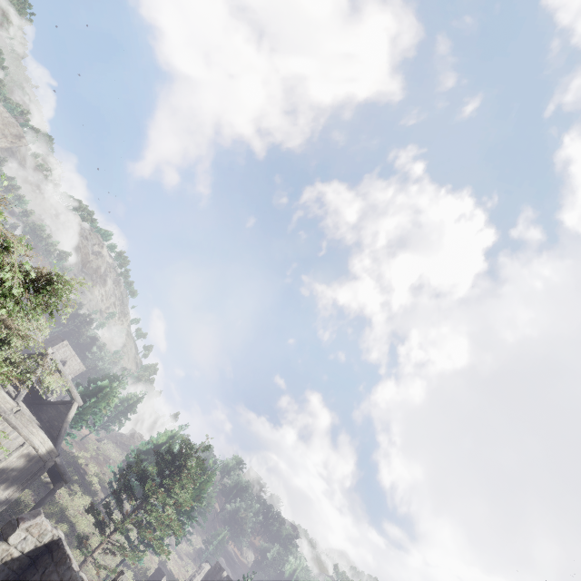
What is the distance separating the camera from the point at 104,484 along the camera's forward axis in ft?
142

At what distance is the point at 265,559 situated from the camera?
70438 millimetres

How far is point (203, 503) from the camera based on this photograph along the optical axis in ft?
96.1

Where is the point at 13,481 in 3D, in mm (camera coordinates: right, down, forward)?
(-17020, 11728, 17828)

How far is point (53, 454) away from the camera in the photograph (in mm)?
19328

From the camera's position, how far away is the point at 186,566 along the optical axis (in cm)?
4797

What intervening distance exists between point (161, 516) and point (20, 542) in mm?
13149

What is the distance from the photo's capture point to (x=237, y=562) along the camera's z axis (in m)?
74.6

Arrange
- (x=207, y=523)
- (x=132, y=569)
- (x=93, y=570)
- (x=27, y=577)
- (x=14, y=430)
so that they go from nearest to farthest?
(x=27, y=577) → (x=14, y=430) → (x=93, y=570) → (x=132, y=569) → (x=207, y=523)

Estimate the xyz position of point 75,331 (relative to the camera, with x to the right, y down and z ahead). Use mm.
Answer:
(-55014, 10584, 74438)

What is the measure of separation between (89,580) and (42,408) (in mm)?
13228

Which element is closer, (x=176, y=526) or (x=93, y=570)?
(x=176, y=526)

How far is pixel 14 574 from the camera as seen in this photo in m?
9.32

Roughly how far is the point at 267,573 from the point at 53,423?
7192 cm

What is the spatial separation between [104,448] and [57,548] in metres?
68.0

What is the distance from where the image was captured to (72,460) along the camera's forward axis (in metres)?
38.1

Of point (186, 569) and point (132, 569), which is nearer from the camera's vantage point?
point (132, 569)

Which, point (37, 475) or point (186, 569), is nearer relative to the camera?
point (37, 475)

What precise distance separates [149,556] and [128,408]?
27246 mm

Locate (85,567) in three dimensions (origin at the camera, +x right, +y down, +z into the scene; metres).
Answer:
(-15.73, 21.32, 22.33)

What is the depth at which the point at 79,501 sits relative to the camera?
30172 mm

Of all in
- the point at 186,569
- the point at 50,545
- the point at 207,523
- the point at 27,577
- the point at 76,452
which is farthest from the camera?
the point at 207,523

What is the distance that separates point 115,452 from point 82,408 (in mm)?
50344
